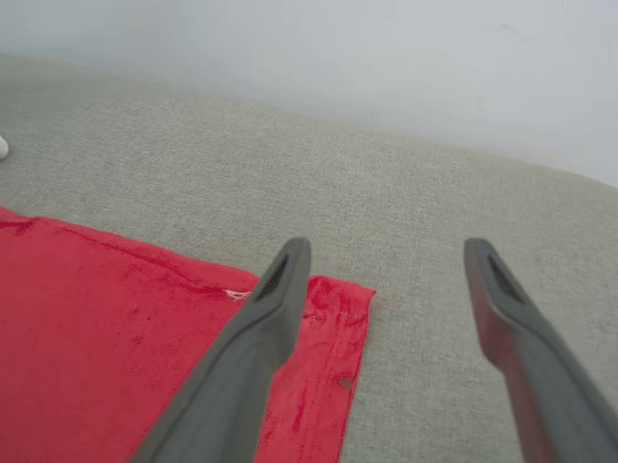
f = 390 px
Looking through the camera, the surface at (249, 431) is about 75 mm away.
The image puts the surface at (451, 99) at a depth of 529 mm.
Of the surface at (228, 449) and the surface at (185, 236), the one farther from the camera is the surface at (185, 236).
